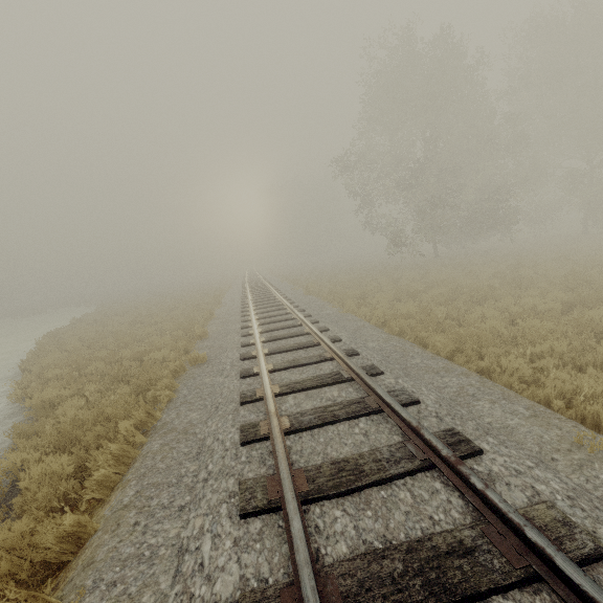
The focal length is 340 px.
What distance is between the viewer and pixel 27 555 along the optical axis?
344 cm

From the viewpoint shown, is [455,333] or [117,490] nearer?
[117,490]

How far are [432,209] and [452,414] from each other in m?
22.0

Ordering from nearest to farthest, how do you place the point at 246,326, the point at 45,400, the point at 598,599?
the point at 598,599
the point at 45,400
the point at 246,326

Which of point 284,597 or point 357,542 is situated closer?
point 284,597

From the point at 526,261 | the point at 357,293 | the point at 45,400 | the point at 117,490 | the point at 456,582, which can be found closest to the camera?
the point at 456,582

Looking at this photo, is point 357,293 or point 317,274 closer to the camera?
point 357,293

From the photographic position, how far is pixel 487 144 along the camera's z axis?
2478 centimetres

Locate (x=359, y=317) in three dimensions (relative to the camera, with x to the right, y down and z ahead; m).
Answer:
(2.04, 0.57, 11.71)

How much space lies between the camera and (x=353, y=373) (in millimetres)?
5897

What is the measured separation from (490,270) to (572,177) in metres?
16.7

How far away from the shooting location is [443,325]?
909cm

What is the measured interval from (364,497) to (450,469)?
0.85 m

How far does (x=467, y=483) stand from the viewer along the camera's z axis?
2942mm

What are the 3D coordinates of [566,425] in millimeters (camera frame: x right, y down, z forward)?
(3160, 1477, 4009)

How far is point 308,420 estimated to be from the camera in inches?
180

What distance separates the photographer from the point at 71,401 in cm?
722

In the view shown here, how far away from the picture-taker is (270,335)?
9.96 m

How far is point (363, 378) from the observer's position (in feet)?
17.3

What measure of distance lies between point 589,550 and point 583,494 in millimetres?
769

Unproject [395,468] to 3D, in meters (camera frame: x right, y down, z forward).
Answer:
(0.94, 1.67, 3.37)
